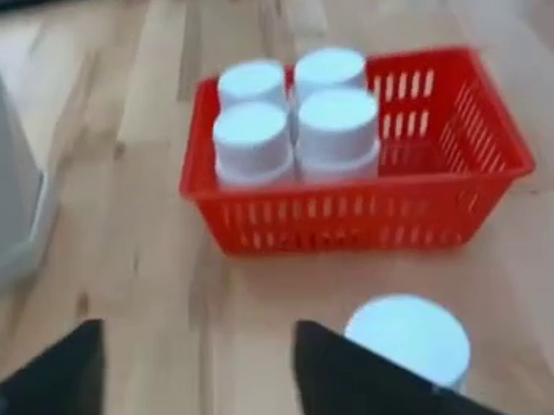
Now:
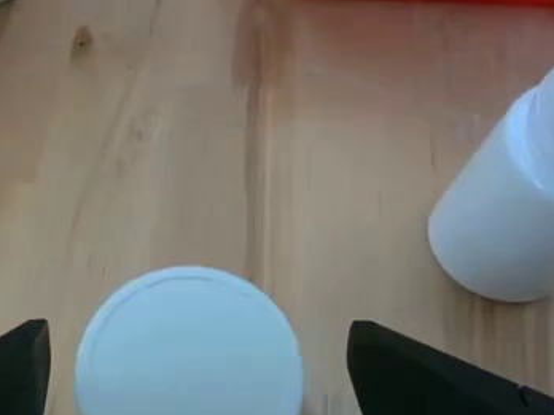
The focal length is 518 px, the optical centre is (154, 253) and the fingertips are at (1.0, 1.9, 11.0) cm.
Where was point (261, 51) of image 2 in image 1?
[208, 298]
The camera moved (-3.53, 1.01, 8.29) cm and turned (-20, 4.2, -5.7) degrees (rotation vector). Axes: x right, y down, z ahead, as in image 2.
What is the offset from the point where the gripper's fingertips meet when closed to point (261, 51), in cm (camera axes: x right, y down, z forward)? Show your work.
In image 1: (208, 298)
Lens distortion: small
Without the rotation = (208, 298) rotated by (20, -4.2, 5.7) degrees = (175, 118)
Shift in x = 175 − 261 = -86 px
Pixels from centre = 175 − 154 = 21 px
Depth = (focal length × move right − pixels from centre × move ahead) ÷ shift = (518 × (-3.53) − 21 × 8.29) ÷ (-86) = (-1828.54 − 174.09) ÷ (-86) = -2002.63 ÷ (-86) = 23.3 cm
Right of the camera = (x − centre x) × depth ÷ focal length = (261 − 154) × 23.3 ÷ 518 = 4.8 cm
Down from the camera = (y − centre y) × depth ÷ focal length = (51 − 253) × 23.3 ÷ 518 = -9.1 cm
Offset = (right, down, depth) − fingertips = (4.8, -9.1, 23.3) − (1.0, 1.9, 11.0) = (3.8, -11.0, 12.3) cm
Between the fingers? no
